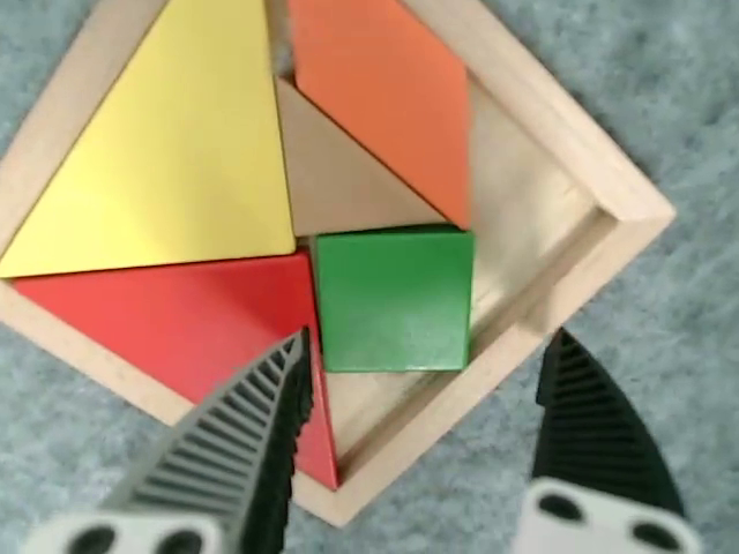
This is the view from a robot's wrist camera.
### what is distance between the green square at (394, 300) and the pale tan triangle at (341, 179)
I get 3.1 centimeters.

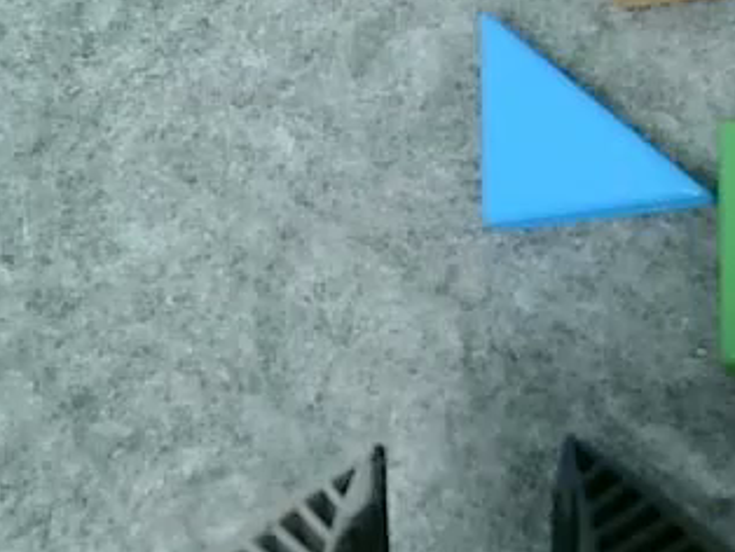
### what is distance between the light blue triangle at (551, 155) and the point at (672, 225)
I get 1.9 centimeters.

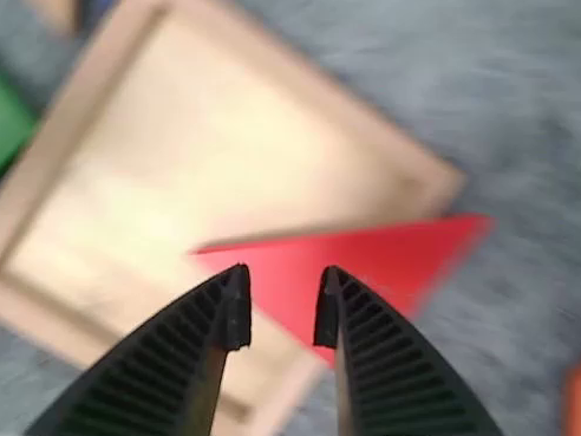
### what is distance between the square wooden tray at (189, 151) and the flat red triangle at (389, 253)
I get 7.4 centimeters.

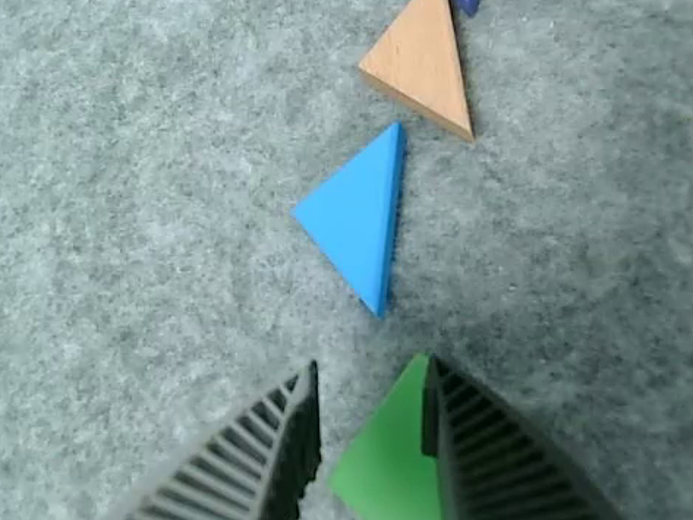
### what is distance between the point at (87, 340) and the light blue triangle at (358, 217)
I get 8.7 centimeters.

